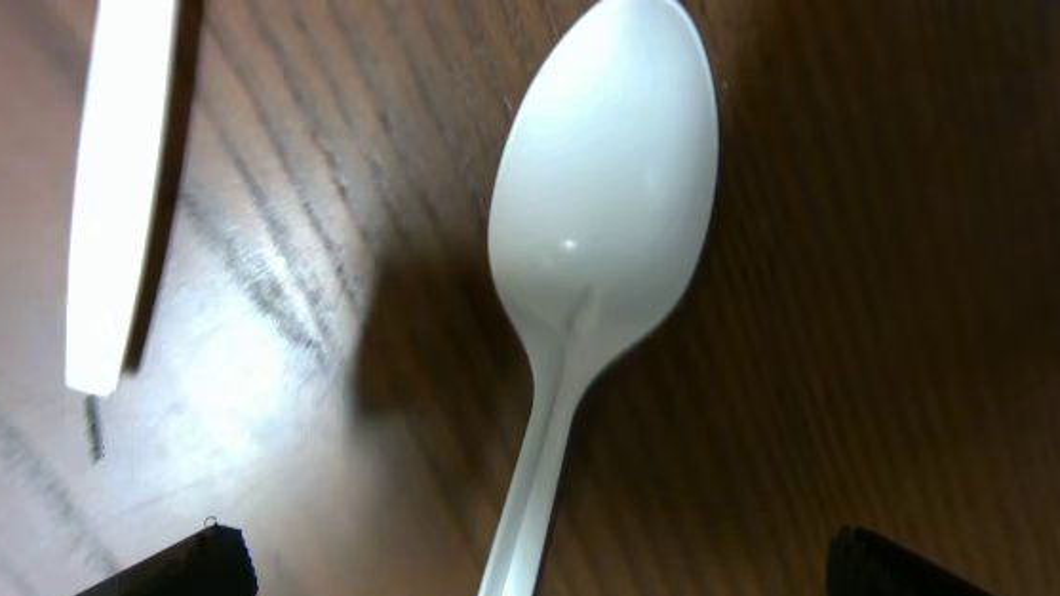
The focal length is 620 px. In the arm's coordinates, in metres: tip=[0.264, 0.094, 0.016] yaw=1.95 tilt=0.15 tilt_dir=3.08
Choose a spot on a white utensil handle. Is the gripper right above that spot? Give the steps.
White utensil handle: at (512, 568)
Spot straight below the gripper: (517, 465)
Offset right in the image ≈ 0.000 m
Offset up in the image ≈ -0.025 m
Image right, in the arm's axes = (cos(yaw), sin(yaw)) = (cos(1.95), sin(1.95)) = (-0.370, 0.929)
Image up, in the arm's axes = (-sin(yaw), cos(yaw)) = (-0.929, -0.370)
Move = offset right · image right + offset up · image up = 0.000 · (-0.370, 0.929) + (-0.025) · (-0.929, -0.370) = (0.023, 0.009) m
New position = tip + move = (0.264, 0.094) + (0.023, 0.009) = (0.287, 0.103) m
Length of the move = √(0.023² + 0.009²) = 0.025 m
Lined up (within 0.02 m)? 0.025 ≥ 0.02, so no
